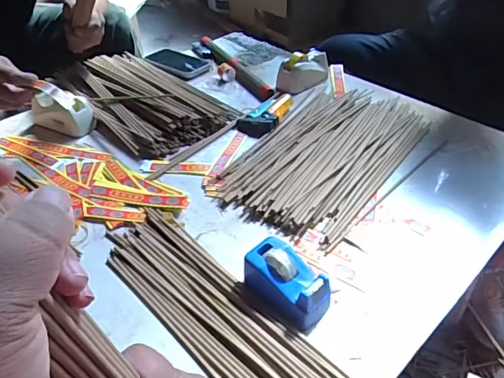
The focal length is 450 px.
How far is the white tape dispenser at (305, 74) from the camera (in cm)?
93.3
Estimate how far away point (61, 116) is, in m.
0.784
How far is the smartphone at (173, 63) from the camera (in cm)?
100.6
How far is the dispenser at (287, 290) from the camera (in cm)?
51.3
